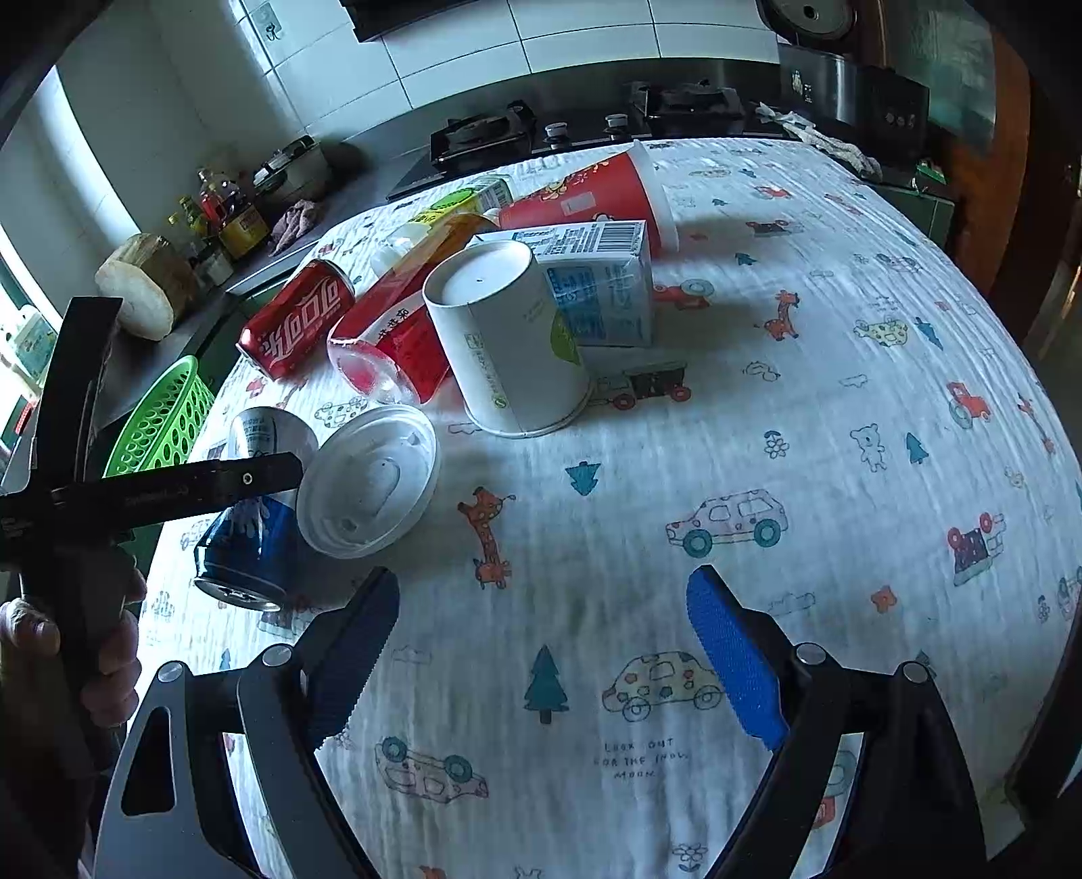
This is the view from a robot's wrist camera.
the white lid at pixel (370, 483) to the paper cup at pixel (508, 343) dist (centimetres) = 11.6
the paper cup at pixel (508, 343) width, estimated (centimetres) = 5.7
the cartoon-print cloth camera distance (centimetres) = 17.3
the cartoon-print cloth at pixel (832, 425) ↔ the red can at pixel (295, 322) distance (centimetres) = 38.9
the red can z distance from camera (centimetres) = 29.6
